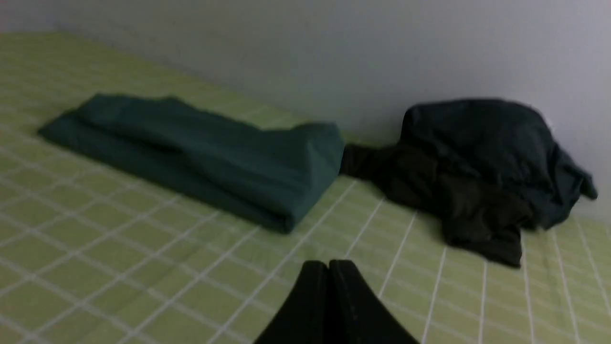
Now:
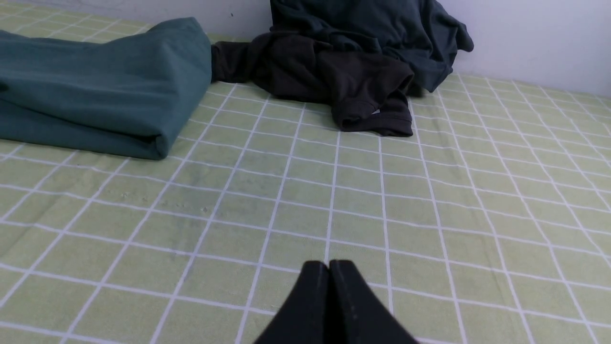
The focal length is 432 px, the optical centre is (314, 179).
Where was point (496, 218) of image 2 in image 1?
out of view
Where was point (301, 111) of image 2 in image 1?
[412, 217]
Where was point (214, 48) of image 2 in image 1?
[345, 149]
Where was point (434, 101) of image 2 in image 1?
[547, 238]
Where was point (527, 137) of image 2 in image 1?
out of view
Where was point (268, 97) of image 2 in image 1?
[383, 198]
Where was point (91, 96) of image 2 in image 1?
[245, 170]
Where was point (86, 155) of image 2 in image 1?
[227, 215]
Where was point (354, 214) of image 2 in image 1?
[451, 332]
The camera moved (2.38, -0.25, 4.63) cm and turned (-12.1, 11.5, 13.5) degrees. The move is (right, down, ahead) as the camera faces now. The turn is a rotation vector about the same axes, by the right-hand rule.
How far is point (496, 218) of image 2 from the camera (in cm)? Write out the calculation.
Same point in image 1: out of view, so can't triangulate
Depth ≈ 40.2 cm
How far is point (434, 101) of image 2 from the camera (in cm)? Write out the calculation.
Same point in image 1: (547, 238)
Lens distortion: small
Without the rotation = (547, 238) rotated by (12.1, -11.5, -13.5) degrees = (442, 104)
Shift in x = 442 - 434 = 8 px, too small to triangulate
Depth ≈ 62.4 cm
